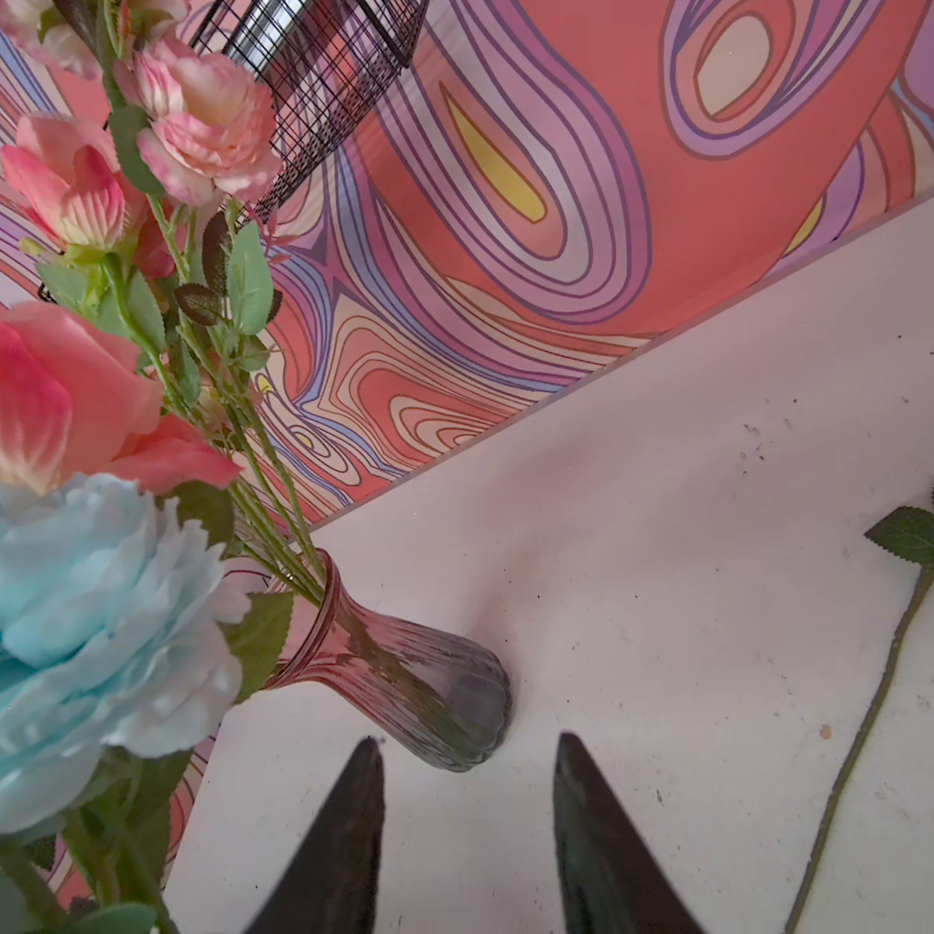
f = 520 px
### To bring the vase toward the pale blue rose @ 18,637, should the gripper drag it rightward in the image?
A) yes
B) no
B)

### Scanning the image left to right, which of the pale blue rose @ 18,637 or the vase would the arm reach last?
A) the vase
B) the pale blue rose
A)

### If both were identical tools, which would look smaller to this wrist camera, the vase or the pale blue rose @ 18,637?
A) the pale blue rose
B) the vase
B)

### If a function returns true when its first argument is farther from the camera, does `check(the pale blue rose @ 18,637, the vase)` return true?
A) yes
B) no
B)

